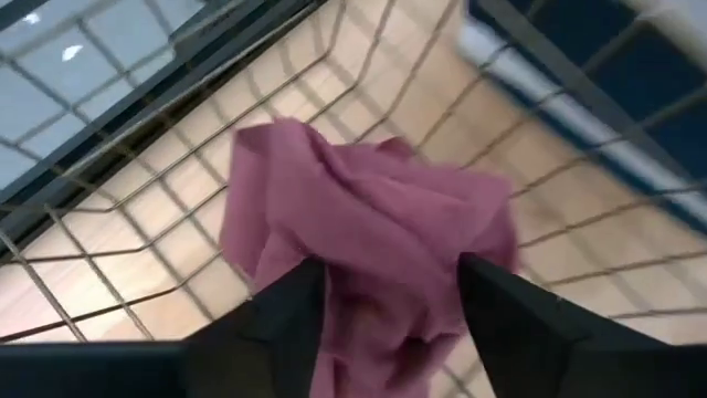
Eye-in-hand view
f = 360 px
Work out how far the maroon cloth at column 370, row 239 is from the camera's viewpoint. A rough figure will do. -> Estimated at 0.10m.
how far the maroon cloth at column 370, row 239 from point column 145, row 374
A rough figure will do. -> Somewhere around 0.07m.
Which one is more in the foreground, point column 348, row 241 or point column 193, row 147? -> Point column 348, row 241 sits closer.
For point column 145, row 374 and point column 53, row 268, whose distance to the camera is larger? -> The more distant is point column 53, row 268.
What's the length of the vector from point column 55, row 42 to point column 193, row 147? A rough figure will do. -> Around 0.11m.
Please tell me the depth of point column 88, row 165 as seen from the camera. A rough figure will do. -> The camera is 0.19m from point column 88, row 165.
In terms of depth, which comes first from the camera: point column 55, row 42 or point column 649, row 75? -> Point column 649, row 75 is closer to the camera.
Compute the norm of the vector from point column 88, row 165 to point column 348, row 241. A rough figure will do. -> approx 0.17m
